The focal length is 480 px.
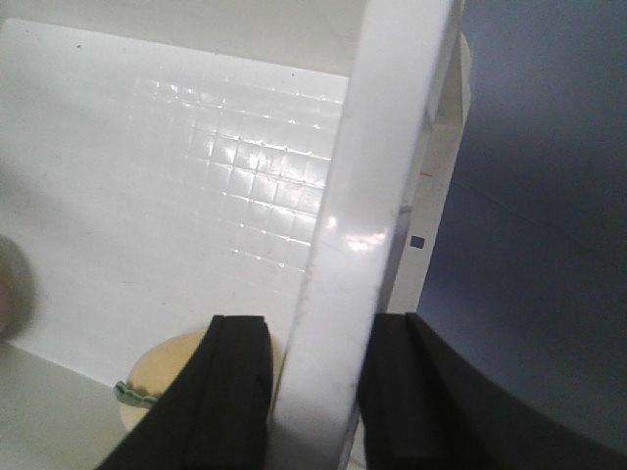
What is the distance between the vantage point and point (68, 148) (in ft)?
1.256

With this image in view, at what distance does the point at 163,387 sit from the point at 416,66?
0.265 meters

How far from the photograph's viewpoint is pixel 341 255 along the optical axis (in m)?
0.095

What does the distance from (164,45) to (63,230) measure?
16.5 centimetres

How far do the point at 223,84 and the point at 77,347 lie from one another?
235mm

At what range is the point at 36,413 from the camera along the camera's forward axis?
0.331m

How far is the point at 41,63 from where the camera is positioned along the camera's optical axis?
0.385 metres

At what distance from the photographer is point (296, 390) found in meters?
0.094

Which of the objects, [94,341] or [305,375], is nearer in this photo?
[305,375]

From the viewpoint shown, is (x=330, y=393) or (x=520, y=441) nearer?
(x=520, y=441)

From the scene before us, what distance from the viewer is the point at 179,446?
71 millimetres

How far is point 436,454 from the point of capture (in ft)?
0.245

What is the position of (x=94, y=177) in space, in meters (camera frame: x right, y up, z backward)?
(-0.168, 0.032, -0.376)

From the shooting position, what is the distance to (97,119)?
374mm

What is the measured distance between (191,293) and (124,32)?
19.7cm

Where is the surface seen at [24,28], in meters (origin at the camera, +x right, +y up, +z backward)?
(-0.229, 0.152, -0.388)

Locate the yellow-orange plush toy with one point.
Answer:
[171,370]

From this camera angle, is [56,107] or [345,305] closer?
[345,305]
